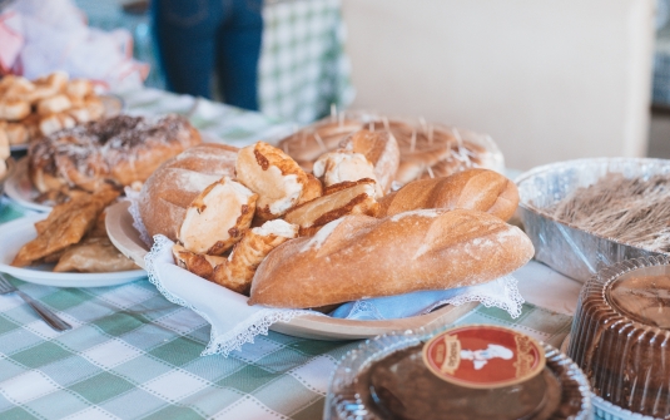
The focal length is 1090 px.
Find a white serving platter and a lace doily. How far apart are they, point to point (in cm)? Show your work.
White serving platter: pixel (301, 322), depth ≈ 103.7 cm
Lace doily: pixel (258, 320), depth ≈ 104.1 cm
Offset in the image plane ≈ 4.1 cm
Depth offset = 104.1 − 103.7 = 0.4 cm
Total distance = √(offset in the image plane² + depth offset²) = √(4.1² + 0.4²) = 4.1 cm
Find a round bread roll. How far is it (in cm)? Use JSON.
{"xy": [182, 186], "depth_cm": 123.0}
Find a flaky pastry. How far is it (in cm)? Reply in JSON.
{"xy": [239, 256], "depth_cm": 108.5}
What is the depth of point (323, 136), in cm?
157.1
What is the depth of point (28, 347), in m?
1.161
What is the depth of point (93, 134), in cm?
164.1
